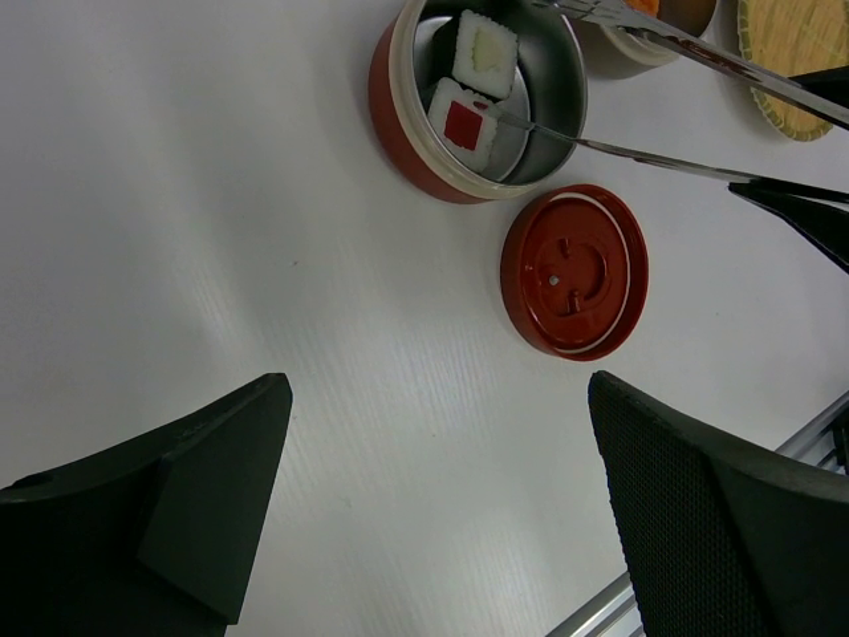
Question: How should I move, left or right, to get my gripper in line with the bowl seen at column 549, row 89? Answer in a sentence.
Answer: To reach the bowl seen at column 549, row 89, the hand has to go right.

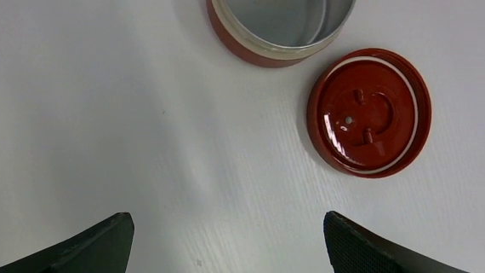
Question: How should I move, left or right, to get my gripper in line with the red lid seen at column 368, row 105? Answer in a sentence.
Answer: To reach the red lid seen at column 368, row 105, the hand has to go right.

